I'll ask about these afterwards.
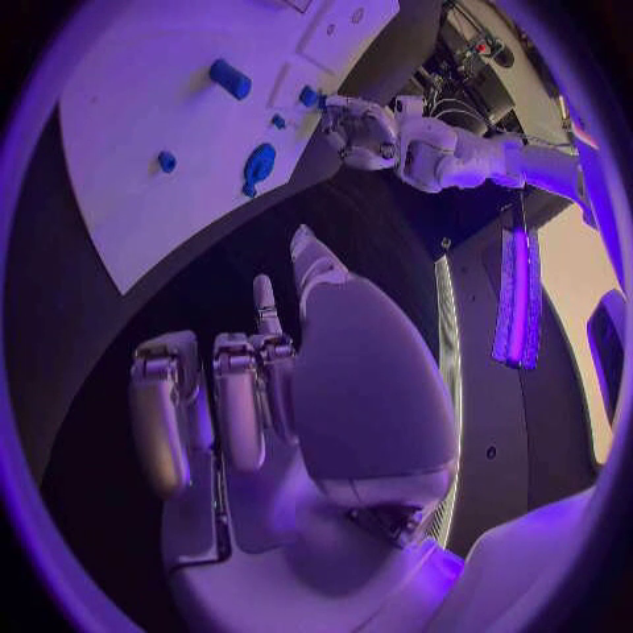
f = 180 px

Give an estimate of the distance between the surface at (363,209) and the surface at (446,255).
roughly 174.7 cm

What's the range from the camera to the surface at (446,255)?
roughly 219.6 cm

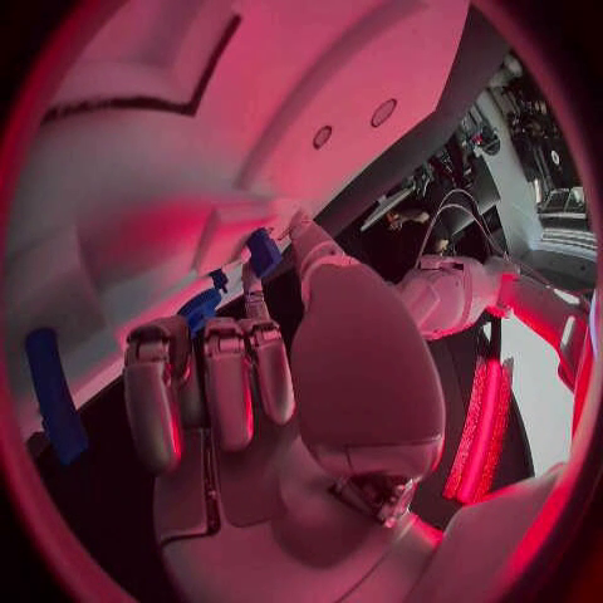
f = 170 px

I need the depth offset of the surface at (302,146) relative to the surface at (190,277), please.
roughly -4.8 cm

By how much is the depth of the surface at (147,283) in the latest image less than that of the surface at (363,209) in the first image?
139.7 cm

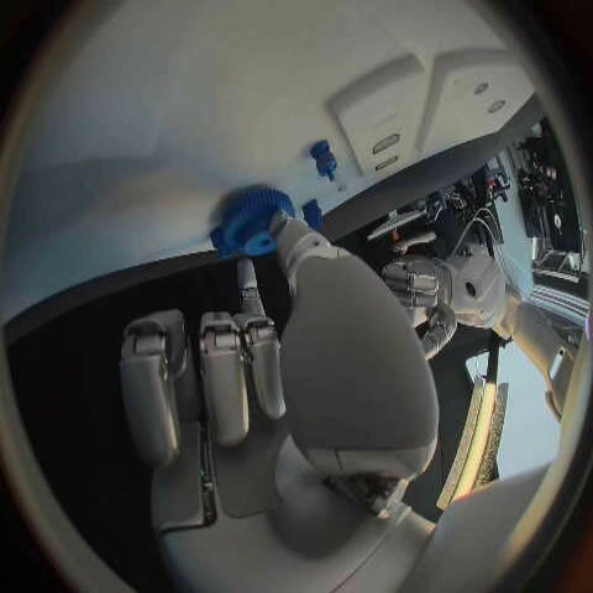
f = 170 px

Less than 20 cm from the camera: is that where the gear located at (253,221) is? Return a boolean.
true

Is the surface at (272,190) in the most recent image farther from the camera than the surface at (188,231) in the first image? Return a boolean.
false

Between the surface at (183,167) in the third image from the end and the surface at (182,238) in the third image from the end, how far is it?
roughly 10.0 cm

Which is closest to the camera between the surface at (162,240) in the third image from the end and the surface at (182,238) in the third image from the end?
the surface at (162,240) in the third image from the end

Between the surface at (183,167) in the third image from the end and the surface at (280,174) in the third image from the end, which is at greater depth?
the surface at (280,174) in the third image from the end

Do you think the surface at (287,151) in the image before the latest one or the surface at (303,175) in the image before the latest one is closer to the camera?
the surface at (287,151) in the image before the latest one

